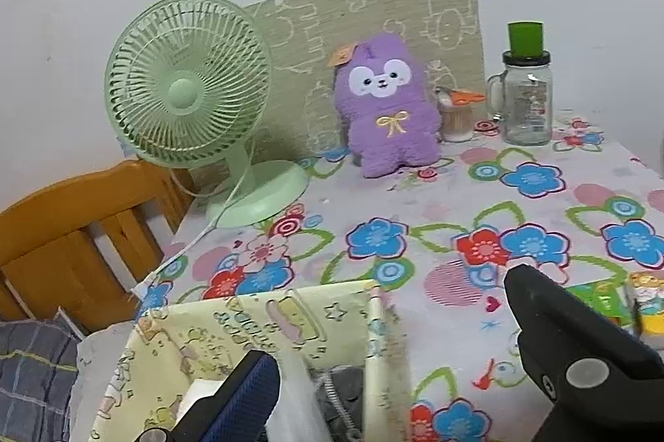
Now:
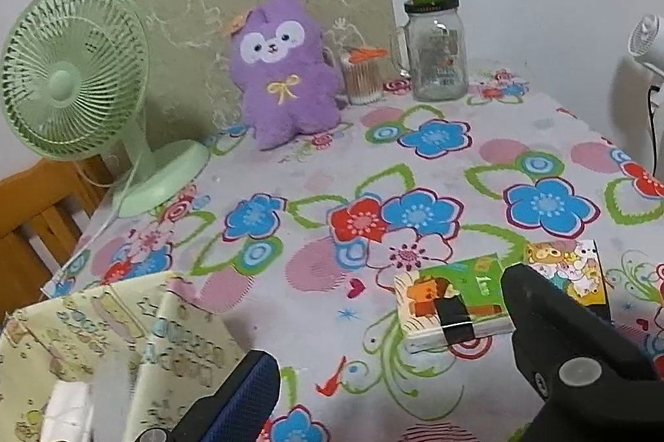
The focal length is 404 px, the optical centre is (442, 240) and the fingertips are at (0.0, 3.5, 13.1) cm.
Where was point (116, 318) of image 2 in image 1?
[291, 321]
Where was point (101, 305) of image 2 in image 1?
[278, 308]
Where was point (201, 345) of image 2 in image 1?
[395, 344]
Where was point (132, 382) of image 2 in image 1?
[312, 379]
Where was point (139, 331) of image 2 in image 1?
[314, 334]
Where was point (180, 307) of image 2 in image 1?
[384, 311]
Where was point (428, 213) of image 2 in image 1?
[542, 245]
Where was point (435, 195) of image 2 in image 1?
[544, 230]
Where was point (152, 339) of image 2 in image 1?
[375, 336]
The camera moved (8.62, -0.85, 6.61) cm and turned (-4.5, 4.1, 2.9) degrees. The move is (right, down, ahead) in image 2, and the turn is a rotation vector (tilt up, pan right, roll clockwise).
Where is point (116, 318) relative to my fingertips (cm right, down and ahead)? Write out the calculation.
Same point in image 1: (291, 321)
Lens distortion: too large to triangulate
Depth by eye ≈ 18.8 cm
Right of the camera ≈ -20.6 cm
Down from the camera ≈ 4.9 cm
Offset = (right, down, depth) − fingertips = (-20.6, 4.9, 18.8) − (0.0, 3.5, 13.1) = (-20.6, 1.4, 5.7) cm
Would the fingertips close on that exact spot? no
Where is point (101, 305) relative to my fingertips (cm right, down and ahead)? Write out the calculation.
Same point in image 1: (278, 308)
Lens distortion: too large to triangulate
Depth by eye ≈ 18.1 cm
Right of the camera ≈ -21.2 cm
Down from the camera ≈ 4.0 cm
Offset = (right, down, depth) − fingertips = (-21.2, 4.0, 18.1) − (0.0, 3.5, 13.1) = (-21.2, 0.5, 5.0) cm
Would the fingertips close on that exact spot? no
